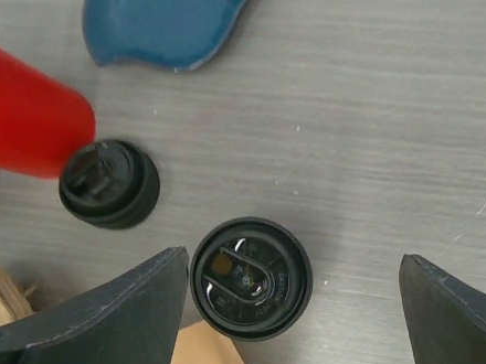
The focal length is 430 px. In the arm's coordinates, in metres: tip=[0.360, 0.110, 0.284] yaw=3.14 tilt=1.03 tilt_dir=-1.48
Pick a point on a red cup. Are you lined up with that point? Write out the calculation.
Red cup: pixel (14, 120)
Where the gripper would land if lowered straight down: (341, 271)
Gap right in the picture ≈ -0.268 m
Gap up in the picture ≈ 0.125 m
Picture right, in the arm's axes = (cos(yaw), sin(yaw)) = (cos(3.14), sin(3.14)) = (-1.000, 0.002)
Picture up, in the arm's axes = (-sin(yaw), cos(yaw)) = (-0.002, -1.000)
Move = gap right × picture right + gap up × picture up = -0.268 × (-1.000, 0.002) + 0.125 × (-0.002, -1.000) = (0.268, -0.126) m
Target = tip + move = (0.360, 0.110) + (0.268, -0.126) = (0.628, -0.016) m
Length of the move = √(0.268² + (-0.126)²) = 0.296 m
Lined up (within 0.02 m)? 0.296 ≥ 0.02, so no
